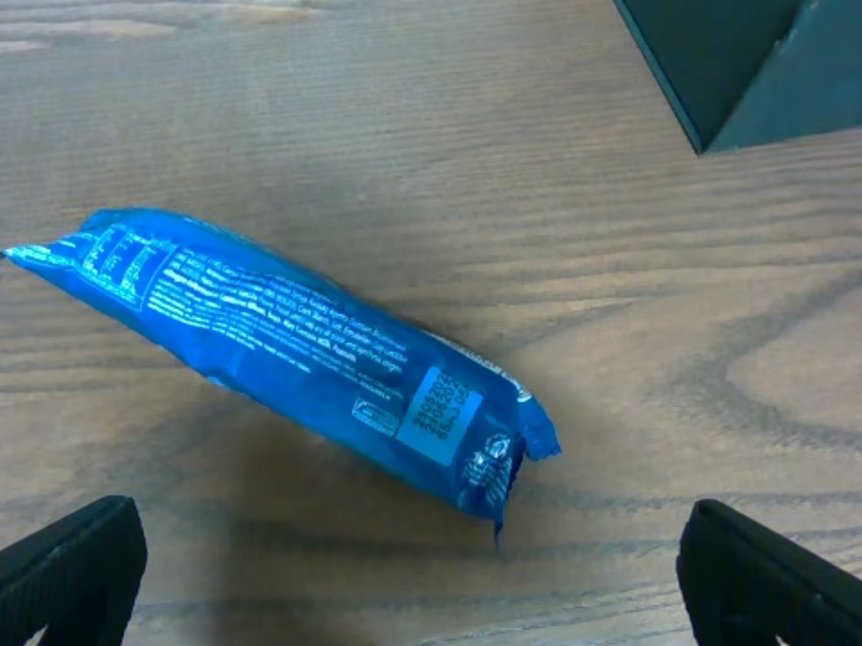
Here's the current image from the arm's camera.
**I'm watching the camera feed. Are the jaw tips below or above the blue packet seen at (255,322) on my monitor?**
Below

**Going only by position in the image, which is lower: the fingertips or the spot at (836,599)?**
The spot at (836,599)

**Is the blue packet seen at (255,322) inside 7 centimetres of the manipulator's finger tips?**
No

